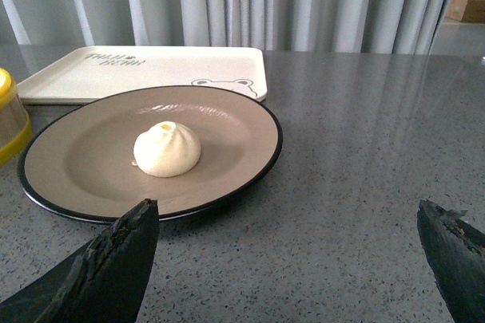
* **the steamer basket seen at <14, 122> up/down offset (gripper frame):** Down 9.0 cm
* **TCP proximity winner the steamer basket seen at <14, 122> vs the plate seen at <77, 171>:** The plate
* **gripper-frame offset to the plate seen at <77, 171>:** Left 16.0 cm, then down 8.9 cm, then forward 14.1 cm
